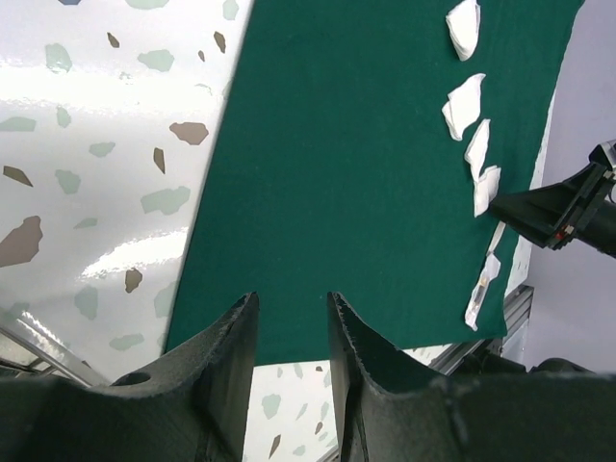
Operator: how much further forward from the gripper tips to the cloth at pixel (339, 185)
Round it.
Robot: 5 inches
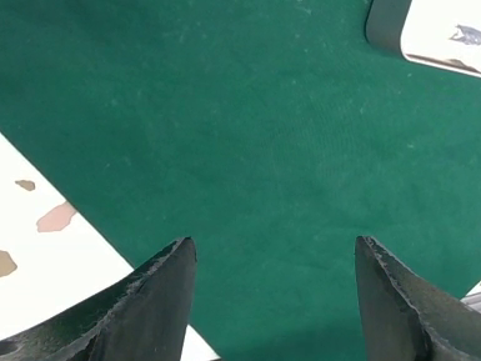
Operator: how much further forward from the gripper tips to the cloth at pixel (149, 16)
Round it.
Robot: 4 inches
